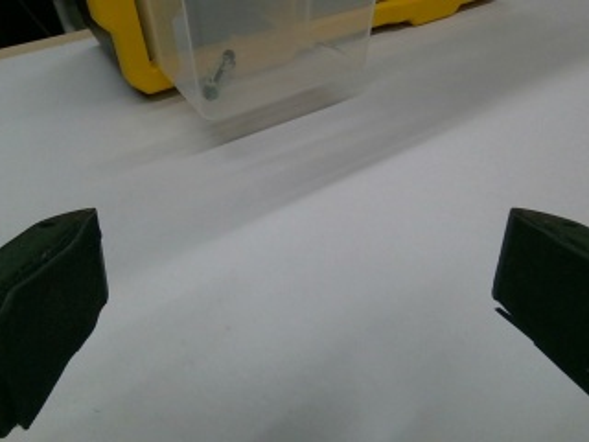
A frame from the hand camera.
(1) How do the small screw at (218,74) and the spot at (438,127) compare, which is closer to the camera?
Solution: small screw at (218,74)
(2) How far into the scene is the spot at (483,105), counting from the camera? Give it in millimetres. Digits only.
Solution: 274
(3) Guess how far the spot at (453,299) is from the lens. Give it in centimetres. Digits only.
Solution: 16.5
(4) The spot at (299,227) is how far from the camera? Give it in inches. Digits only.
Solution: 7.6
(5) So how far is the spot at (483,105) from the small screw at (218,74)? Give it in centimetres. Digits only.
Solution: 18.0
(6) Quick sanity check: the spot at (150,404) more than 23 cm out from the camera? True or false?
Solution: false
